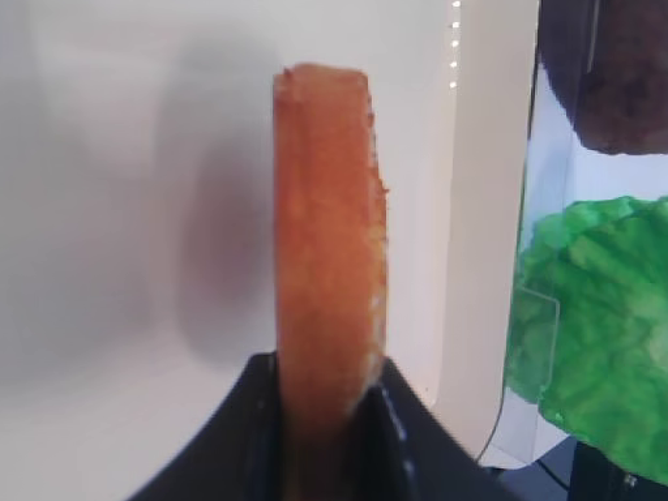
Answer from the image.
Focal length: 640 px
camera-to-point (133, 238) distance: 160 mm.
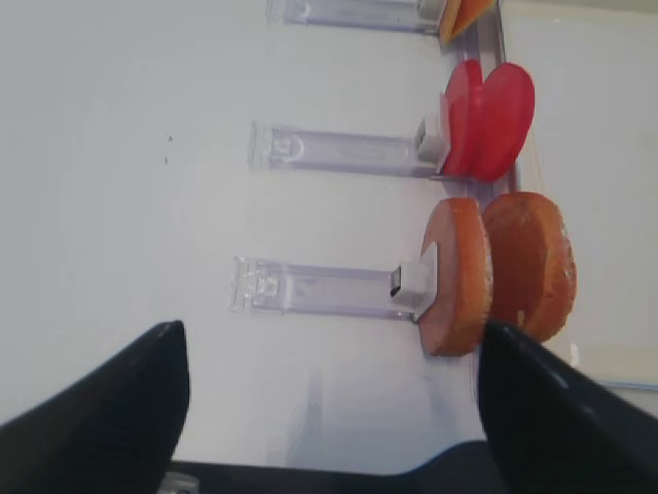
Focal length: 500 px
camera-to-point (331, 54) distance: 436 mm.
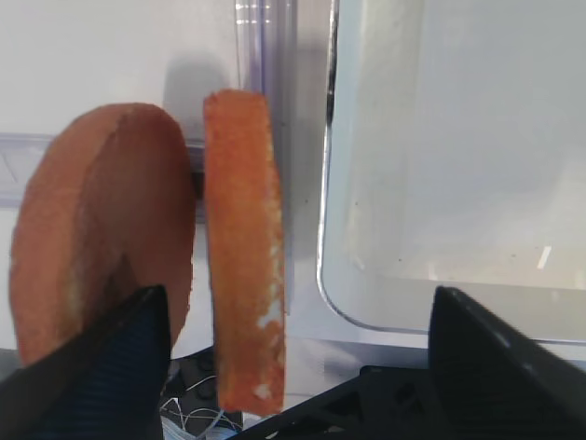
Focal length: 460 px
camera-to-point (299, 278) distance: 217 mm.
